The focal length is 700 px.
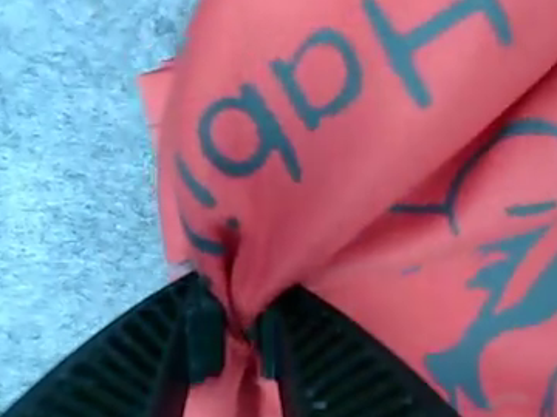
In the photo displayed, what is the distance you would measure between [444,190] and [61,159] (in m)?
0.09

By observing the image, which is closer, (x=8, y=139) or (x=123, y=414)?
(x=123, y=414)

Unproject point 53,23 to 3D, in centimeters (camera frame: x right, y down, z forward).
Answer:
(-4.7, -3.9, 14.5)

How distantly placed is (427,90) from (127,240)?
0.09 m

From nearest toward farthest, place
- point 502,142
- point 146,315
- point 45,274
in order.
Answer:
1. point 146,315
2. point 502,142
3. point 45,274

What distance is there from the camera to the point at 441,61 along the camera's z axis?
5.03 inches

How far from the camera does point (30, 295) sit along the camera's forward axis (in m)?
0.20

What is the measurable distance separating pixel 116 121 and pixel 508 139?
0.285 ft

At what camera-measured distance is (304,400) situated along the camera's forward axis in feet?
0.32

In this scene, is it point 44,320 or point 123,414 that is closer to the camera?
point 123,414

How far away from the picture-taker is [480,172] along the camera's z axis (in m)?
0.15

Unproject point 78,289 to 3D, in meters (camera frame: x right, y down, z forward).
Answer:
(-0.056, 0.023, 0.197)

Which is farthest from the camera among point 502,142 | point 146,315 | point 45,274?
point 45,274

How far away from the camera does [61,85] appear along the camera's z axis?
0.15 meters

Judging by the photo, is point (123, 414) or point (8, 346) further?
point (8, 346)

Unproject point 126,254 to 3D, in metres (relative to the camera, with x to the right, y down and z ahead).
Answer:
(-0.041, 0.012, 0.190)

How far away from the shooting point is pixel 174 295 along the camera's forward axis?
125 millimetres

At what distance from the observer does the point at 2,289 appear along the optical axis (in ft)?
0.64

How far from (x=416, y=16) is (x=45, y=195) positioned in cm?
10.1

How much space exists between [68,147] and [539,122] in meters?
0.10

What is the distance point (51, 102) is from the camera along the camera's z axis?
157mm

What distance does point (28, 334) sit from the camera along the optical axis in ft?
0.68

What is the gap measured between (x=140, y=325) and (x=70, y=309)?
9.6cm
